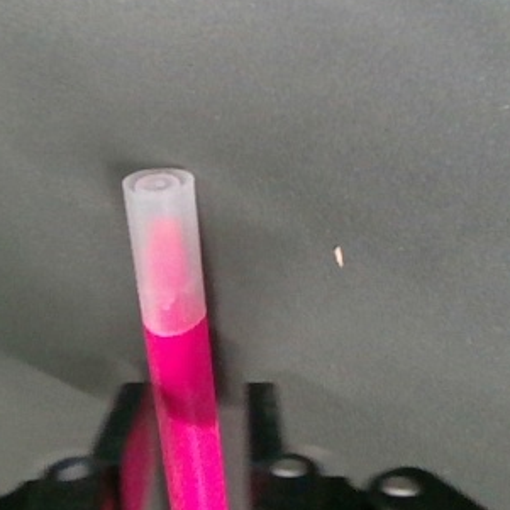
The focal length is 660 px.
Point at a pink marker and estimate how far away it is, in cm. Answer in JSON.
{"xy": [161, 212], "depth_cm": 14.3}
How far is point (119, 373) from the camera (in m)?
0.173
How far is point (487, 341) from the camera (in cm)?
16.0
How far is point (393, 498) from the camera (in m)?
0.107
